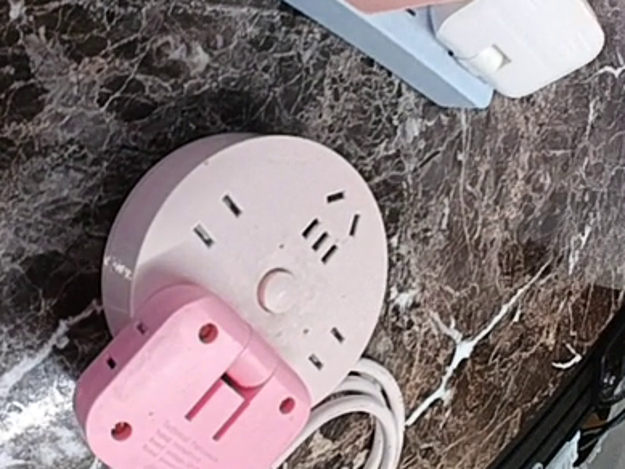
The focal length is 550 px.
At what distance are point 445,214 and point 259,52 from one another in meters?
0.130

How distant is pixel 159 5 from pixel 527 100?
229 mm

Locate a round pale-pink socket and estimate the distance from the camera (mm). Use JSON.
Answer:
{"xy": [262, 224], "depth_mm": 170}

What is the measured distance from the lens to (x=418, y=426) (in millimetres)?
288

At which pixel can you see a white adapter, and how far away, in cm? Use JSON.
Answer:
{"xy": [518, 20], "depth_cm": 18.6}

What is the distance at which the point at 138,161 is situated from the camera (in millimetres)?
171

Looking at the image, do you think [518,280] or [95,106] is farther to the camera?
[518,280]

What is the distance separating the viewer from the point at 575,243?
37.5cm

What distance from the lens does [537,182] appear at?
32.6 centimetres

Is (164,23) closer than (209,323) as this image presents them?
No

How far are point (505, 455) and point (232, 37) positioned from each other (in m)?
0.338

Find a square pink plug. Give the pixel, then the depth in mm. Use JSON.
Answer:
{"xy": [188, 403], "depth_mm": 145}

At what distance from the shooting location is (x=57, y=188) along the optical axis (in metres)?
0.156

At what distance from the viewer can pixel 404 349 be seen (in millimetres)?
268

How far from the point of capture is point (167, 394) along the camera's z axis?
0.461 feet

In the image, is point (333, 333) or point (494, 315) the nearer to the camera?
point (333, 333)

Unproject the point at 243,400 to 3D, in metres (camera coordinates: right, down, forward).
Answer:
(-0.020, 0.049, 0.158)

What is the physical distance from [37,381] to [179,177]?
3.27 inches

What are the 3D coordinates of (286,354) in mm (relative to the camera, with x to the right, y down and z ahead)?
(-9, 41, 184)

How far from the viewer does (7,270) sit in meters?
0.150
